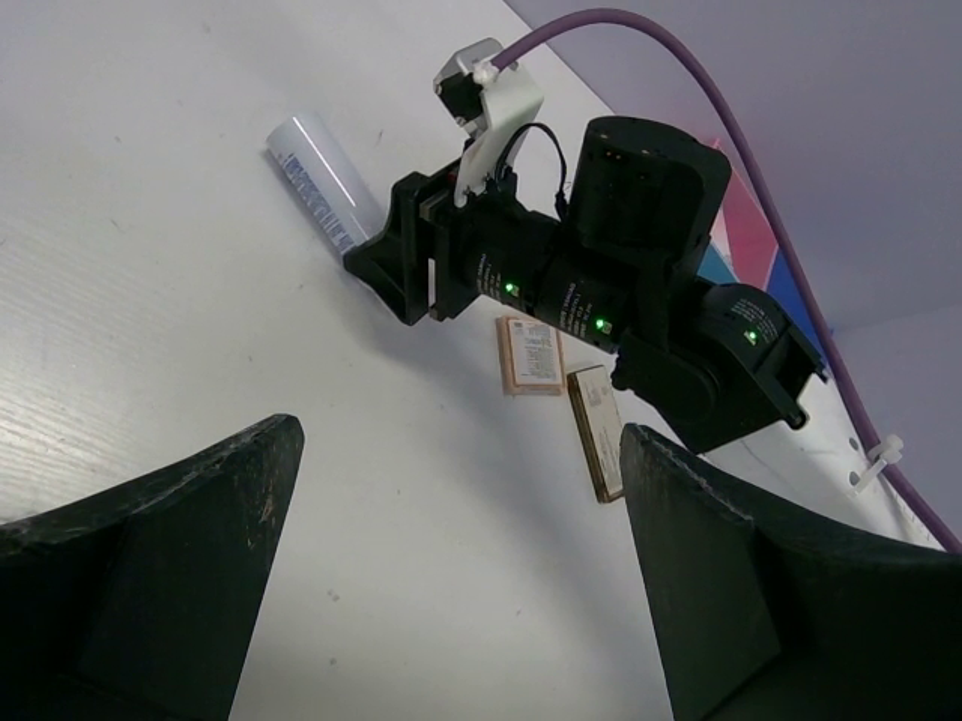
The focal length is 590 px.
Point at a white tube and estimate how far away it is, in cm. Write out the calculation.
Position in the image: (325, 179)
Edges: (301, 198), (350, 164)
Size in pixels = sqrt((350 - 301)^2 + (198 - 164)^2) = 60 px
True size ≈ 4.3 cm
Distance = focal length * true size / size in pixels = 590 * 4.3 / 60 = 42.3 cm
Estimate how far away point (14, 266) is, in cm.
31.5
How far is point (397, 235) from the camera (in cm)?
35.7
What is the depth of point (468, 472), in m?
0.475
